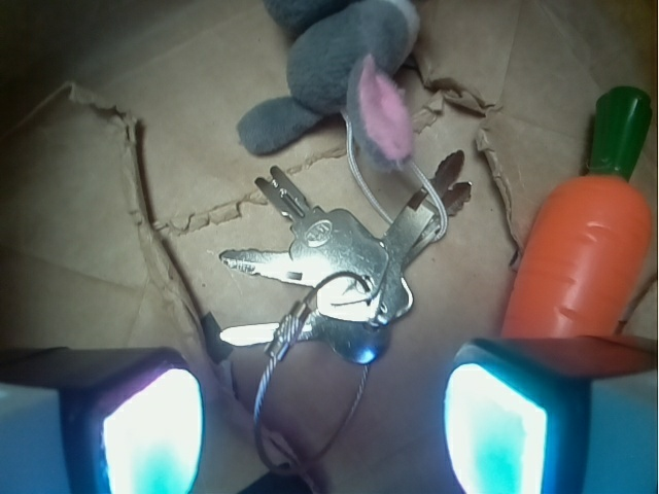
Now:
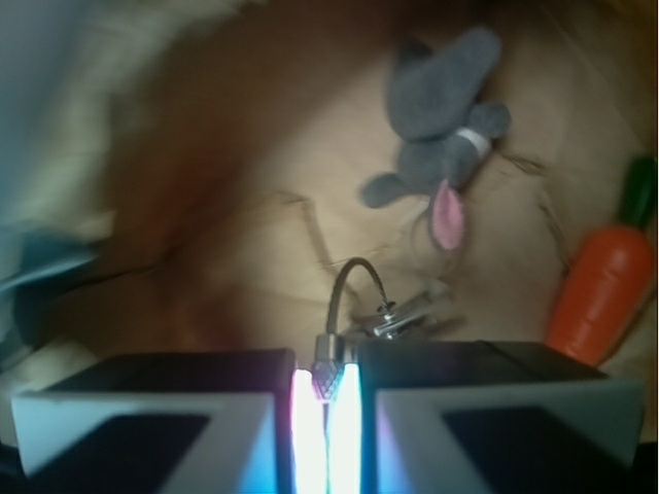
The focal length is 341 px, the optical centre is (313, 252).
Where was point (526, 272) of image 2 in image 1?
[459, 255]
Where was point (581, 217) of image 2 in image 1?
[532, 179]
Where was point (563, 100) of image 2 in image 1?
[501, 29]
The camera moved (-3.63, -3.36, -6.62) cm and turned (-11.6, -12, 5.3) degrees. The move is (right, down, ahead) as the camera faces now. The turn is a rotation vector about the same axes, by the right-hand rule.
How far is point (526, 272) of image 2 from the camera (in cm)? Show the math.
Same point in image 1: (459, 255)
Lens distortion: too large to triangulate
Depth by eye ≈ 15.7 cm
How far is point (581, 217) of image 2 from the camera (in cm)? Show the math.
Same point in image 1: (532, 179)
Lens distortion: too large to triangulate
Depth by eye ≈ 14.7 cm
